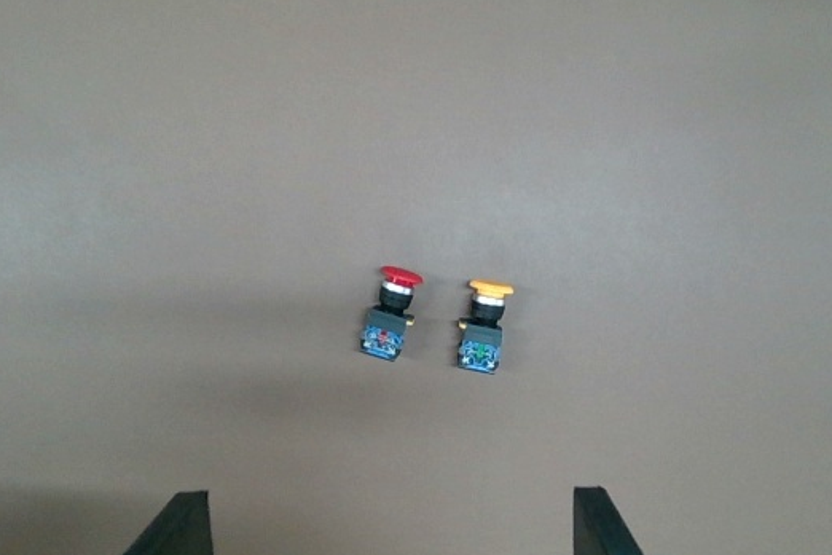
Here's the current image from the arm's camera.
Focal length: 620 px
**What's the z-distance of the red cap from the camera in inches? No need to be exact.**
21

